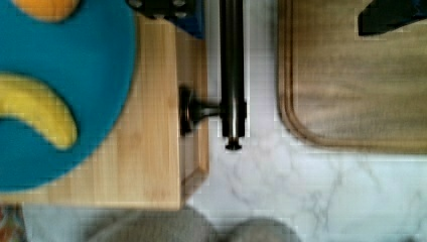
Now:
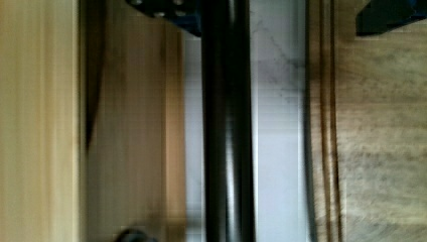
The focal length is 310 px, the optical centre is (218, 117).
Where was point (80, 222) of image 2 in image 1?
[176, 60]
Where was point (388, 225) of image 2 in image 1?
[318, 94]
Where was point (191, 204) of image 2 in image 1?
[211, 92]
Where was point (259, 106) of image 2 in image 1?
[250, 33]
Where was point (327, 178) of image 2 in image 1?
[287, 71]
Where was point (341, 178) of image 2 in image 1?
[294, 71]
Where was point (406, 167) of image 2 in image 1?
[329, 63]
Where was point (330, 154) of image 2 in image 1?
[289, 58]
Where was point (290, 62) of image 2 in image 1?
[269, 6]
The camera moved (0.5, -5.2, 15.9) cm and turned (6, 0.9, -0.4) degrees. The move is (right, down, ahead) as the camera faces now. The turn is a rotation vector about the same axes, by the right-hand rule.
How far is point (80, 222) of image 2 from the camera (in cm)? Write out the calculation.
In image 1: (176, 60)
Lens distortion: small
With the camera's turn undone = (176, 60) rotated by (-6, -0.9, 0.4) degrees = (172, 93)
Disparity in y = 93 - 222 = -129 px
Pixels from centre = 93 - 117 = -24 px
Depth = (focal length * move down - pixels from centre * move ahead) / disparity = (310 * (-5.2) - (-24) * 15.9) / (-129) = (-1612 - (-381.6)) / (-129) = -1230.4 / (-129) = 9.5 cm
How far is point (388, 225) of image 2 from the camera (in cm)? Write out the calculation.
In image 1: (318, 94)
Lens distortion: small
With the camera's turn undone = (318, 94) rotated by (-6, -0.9, 0.4) degrees = (312, 127)
Disparity in y = 127 - 225 = -98 px
Pixels from centre = 127 - 117 = 10 px
Depth = (focal length * move down - pixels from centre * move ahead) / disparity = (310 * (-5.2) - 10 * 15.9) / (-98) = (-1612 - 159) / (-98) = -1771 / (-98) = 18.1 cm
